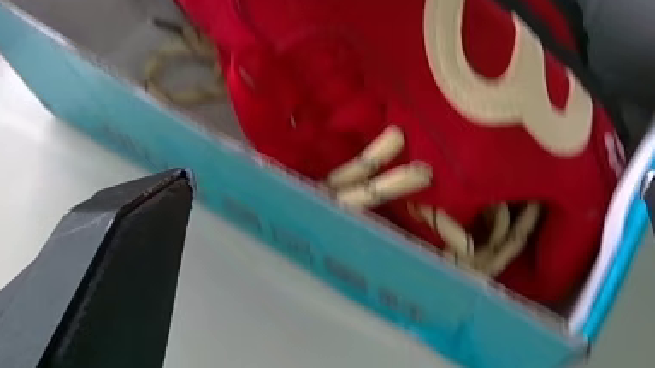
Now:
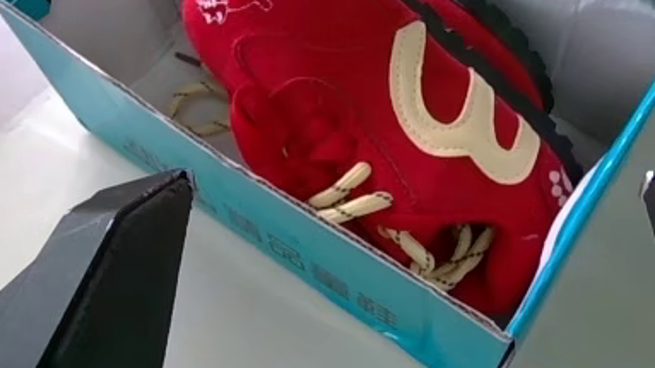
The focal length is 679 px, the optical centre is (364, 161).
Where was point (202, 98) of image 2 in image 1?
[185, 63]
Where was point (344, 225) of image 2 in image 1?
[370, 209]
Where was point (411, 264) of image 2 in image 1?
[444, 251]
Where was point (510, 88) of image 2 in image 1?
[555, 40]
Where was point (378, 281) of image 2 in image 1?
[409, 276]
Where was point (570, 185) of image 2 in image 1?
[624, 154]
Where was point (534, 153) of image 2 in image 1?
[589, 116]
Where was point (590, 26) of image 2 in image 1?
out of view
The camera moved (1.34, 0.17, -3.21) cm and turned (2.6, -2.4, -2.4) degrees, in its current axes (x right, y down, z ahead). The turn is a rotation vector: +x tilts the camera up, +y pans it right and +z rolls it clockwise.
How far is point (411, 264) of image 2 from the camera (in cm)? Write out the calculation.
Match in image 1: (444, 251)
Lens distortion: small
Without the rotation = (444, 251) rotated by (-2.6, 2.4, 2.4) degrees = (469, 287)
Shift in x = 469 - 411 = 58 px
Pixels from centre = 469 - 364 = 105 px
Depth = (focal length × move right - pixels from centre × move ahead) / shift = (679 × 1.34 - 105 × (-3.21)) / 58 = (909.86 - (-337.05)) / 58 = 1246.91 / 58 = 21.5 cm
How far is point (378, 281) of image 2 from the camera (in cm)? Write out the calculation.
Match in image 1: (409, 276)
Lens distortion: small
Without the rotation = (409, 276) rotated by (-2.6, 2.4, 2.4) degrees = (433, 311)
Shift in x = 433 - 378 = 55 px
Pixels from centre = 433 - 364 = 69 px
Depth = (focal length × move right - pixels from centre × move ahead) / shift = (679 × 1.34 - 69 × (-3.21)) / 55 = (909.86 - (-221.49)) / 55 = 1131.35 / 55 = 20.6 cm
